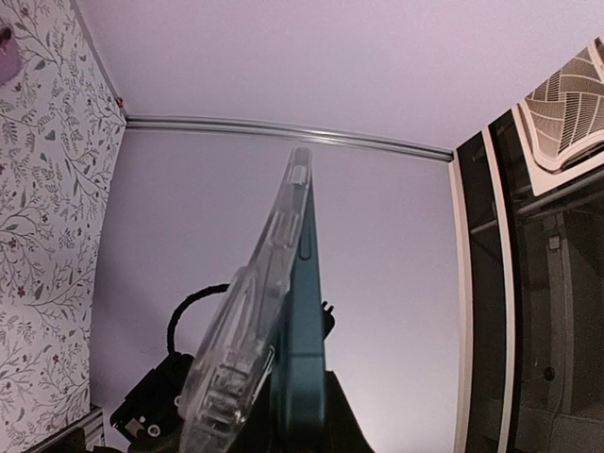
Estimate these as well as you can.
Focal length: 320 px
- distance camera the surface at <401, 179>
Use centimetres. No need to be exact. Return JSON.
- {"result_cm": 87}
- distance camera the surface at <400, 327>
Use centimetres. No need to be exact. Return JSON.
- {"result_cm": 76}
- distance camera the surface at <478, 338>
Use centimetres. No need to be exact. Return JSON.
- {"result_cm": 223}
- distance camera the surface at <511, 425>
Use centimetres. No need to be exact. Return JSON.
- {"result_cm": 147}
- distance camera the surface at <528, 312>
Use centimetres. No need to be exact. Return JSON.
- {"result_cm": 188}
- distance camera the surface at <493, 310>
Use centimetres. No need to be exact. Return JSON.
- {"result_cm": 220}
